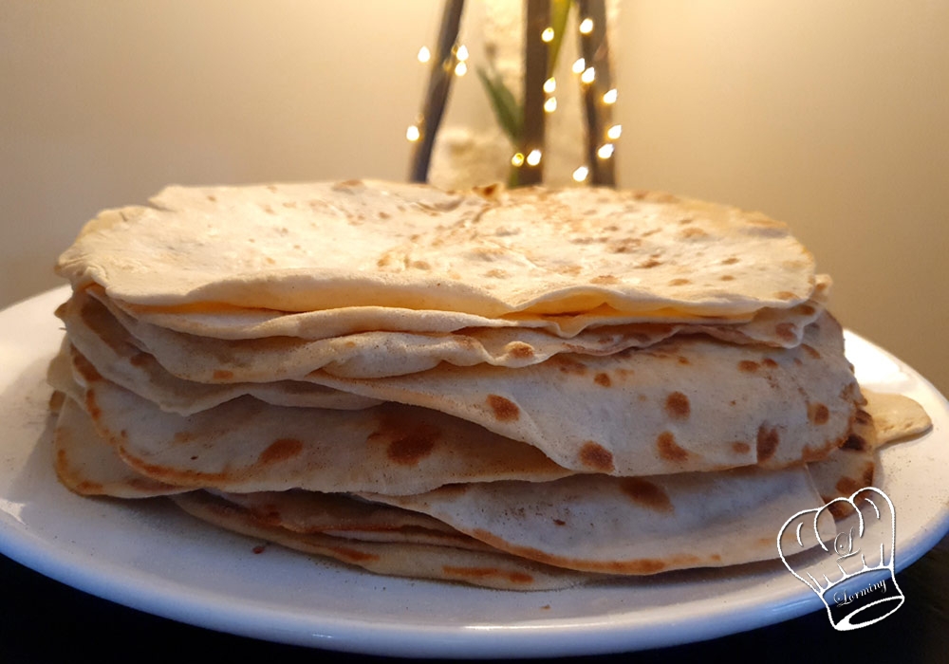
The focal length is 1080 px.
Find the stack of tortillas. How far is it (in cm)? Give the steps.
Pixel: (461, 375)
Edge pixels: (63, 348), (926, 421)
Apparent span = sqrt((926 - 63)^2 + (421 - 348)^2) = 866 px
Actual span ≈ 20.4 cm
Depth = focal length * actual span / apparent span = 1080 * 20.4 / 866 = 25.4 cm
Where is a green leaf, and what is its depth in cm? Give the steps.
Pixel: (504, 105)
Edge pixels: (481, 67), (520, 141)
Apparent span = sqrt((520 - 481)^2 + (141 - 67)^2) = 84 px
Actual span ≈ 4.8 cm
Depth = focal length * actual span / apparent span = 1080 * 4.8 / 84 = 61.7 cm
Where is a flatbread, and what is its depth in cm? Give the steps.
Pixel: (438, 249)
Edge pixels: (68, 249), (809, 261)
Apparent span = sqrt((809 - 68)^2 + (261 - 249)^2) = 741 px
Actual span ≈ 22.5 cm
Depth = focal length * actual span / apparent span = 1080 * 22.5 / 741 = 32.8 cm
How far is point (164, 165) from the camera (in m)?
0.603
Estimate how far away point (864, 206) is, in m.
0.542
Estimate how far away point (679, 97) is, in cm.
67.8
